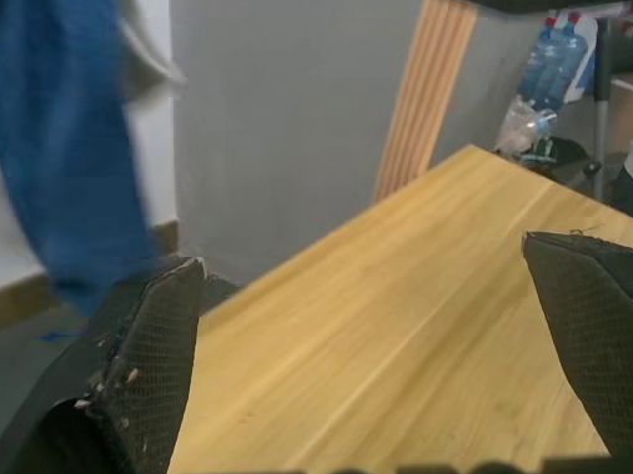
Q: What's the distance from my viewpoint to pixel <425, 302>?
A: 34.0 cm.
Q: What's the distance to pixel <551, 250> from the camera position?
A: 9.6 cm.
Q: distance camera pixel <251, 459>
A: 23.7 cm.
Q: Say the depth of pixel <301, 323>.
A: 31.0 cm.
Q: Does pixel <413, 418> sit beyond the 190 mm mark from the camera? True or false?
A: True.
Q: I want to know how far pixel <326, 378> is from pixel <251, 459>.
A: 6.3 cm.
